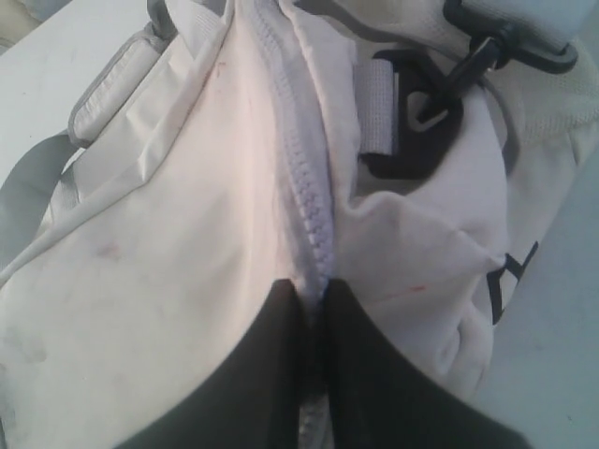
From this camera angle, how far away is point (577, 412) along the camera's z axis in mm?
221

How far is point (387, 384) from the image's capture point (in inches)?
2.82

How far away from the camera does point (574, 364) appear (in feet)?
0.734

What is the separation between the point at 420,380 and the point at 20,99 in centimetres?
57.0

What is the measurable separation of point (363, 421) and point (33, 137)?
527mm

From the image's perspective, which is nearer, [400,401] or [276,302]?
[400,401]

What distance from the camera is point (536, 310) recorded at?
0.770 ft

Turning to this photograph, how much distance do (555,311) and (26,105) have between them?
0.531 metres

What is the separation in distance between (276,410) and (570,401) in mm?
217

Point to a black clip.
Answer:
(451,78)

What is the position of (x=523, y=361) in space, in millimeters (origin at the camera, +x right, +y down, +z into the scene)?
(114, 80, 236)

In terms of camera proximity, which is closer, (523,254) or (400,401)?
(400,401)

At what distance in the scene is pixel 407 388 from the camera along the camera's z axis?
70mm

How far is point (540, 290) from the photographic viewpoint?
23.5 cm

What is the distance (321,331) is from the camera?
0.090 m

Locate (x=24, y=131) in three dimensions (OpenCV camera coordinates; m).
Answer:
(-0.295, -0.078, 0.502)

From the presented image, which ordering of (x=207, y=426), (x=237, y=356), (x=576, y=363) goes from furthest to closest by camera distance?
(x=576, y=363), (x=237, y=356), (x=207, y=426)

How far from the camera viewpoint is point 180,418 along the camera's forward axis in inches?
2.52
